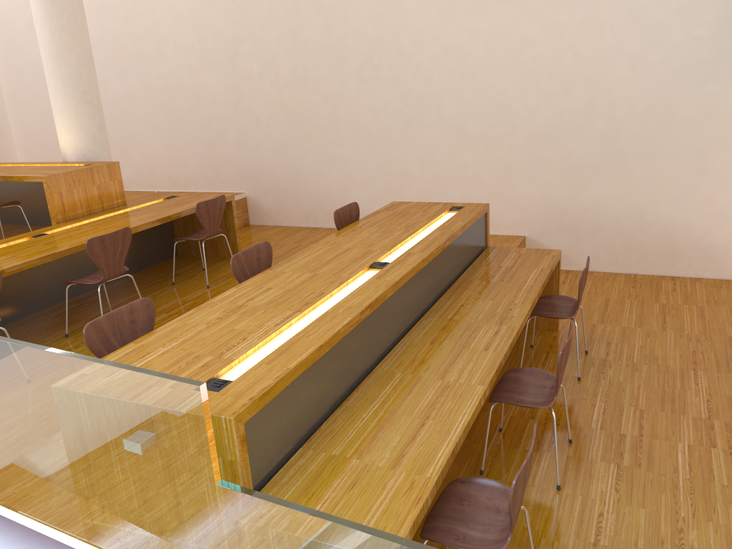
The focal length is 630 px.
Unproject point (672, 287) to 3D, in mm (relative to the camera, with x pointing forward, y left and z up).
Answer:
(5346, -2583, -105)

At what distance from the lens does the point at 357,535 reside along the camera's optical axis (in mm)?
1628

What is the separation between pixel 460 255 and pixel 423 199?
7.78 ft

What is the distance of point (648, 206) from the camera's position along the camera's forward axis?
552 cm

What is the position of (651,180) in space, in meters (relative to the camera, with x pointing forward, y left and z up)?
(5.45, -2.45, 0.81)

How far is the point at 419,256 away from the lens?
3.42 meters

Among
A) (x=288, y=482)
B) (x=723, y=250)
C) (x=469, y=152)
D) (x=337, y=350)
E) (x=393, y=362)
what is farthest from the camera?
(x=469, y=152)

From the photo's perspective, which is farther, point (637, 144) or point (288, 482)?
point (637, 144)

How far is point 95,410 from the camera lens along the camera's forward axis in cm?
204

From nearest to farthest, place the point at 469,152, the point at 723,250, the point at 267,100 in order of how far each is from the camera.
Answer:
the point at 723,250 → the point at 469,152 → the point at 267,100

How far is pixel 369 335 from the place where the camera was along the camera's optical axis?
2829 mm

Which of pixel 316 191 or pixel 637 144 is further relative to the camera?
pixel 316 191

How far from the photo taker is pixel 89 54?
224 inches

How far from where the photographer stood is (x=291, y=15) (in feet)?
20.8

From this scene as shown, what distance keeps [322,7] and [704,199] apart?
3920mm

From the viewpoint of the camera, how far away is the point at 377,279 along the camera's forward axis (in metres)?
3.10

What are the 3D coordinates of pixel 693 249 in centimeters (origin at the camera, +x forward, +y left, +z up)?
(548, -283, 22)

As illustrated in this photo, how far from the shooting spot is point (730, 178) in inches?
205

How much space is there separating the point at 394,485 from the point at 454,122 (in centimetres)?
455

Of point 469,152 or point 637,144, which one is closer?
point 637,144

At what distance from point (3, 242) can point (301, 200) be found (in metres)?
3.16

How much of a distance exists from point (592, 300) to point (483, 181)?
62.7 inches

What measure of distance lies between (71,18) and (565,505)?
17.8 ft
